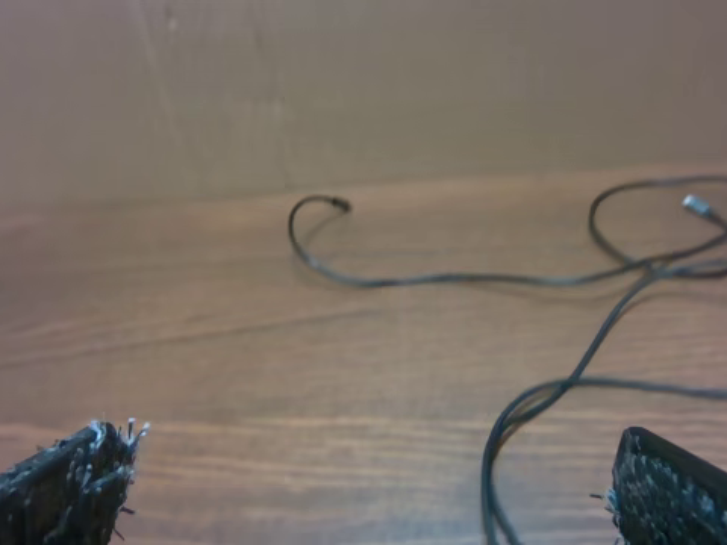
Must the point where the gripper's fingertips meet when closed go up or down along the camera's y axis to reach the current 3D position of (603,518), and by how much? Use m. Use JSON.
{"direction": "down", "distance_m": 0.104}

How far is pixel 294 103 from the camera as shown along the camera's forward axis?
0.608 m

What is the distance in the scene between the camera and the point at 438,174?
0.642 meters

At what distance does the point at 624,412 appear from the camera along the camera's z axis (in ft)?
1.061

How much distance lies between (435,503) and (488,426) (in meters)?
0.065

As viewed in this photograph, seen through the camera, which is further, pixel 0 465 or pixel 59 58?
pixel 59 58

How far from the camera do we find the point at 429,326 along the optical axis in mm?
417

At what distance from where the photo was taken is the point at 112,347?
0.454 m

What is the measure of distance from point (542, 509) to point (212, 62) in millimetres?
571

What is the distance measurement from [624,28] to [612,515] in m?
0.499

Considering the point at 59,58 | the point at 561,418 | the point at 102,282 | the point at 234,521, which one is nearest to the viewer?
the point at 234,521

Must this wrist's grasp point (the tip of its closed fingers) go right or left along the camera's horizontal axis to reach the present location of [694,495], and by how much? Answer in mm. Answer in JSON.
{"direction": "right", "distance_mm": 47}

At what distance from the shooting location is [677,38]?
524mm

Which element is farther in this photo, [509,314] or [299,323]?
[299,323]

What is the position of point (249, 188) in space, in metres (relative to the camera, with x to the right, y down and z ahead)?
(-0.156, -0.116, 0.679)

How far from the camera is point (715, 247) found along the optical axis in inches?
17.64

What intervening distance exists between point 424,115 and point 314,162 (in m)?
0.156

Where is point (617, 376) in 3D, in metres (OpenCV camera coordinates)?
(0.183, 0.075, 0.348)

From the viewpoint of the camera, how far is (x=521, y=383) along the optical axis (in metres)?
0.356

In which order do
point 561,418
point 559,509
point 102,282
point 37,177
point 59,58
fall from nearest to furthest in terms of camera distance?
point 559,509 < point 561,418 < point 102,282 < point 59,58 < point 37,177

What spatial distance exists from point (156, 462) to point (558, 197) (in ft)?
1.585

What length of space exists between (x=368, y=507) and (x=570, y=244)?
0.326m

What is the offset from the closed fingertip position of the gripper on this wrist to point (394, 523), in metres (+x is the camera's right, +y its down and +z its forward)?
(0.016, 0.113, 0.192)

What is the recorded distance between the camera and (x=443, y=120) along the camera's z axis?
1.969ft

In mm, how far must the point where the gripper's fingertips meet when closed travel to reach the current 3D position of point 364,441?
254

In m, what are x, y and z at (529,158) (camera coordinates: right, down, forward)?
(0.211, -0.146, 0.617)
